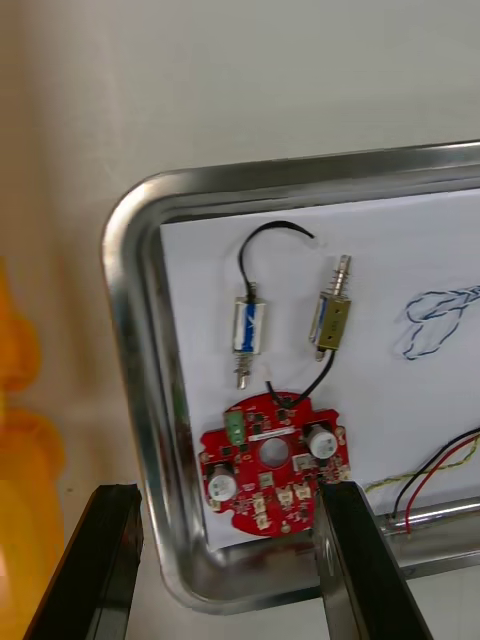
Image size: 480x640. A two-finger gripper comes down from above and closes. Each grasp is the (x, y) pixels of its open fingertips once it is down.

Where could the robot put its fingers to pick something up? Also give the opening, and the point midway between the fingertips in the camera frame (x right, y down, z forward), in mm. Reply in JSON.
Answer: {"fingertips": [[298, 312], [356, 321]], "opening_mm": 36, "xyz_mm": [56, 4, 229]}

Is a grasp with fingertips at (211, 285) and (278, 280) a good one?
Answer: No

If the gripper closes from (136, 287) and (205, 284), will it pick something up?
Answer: No

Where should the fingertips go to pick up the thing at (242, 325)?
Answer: [[212, 330], [277, 331]]

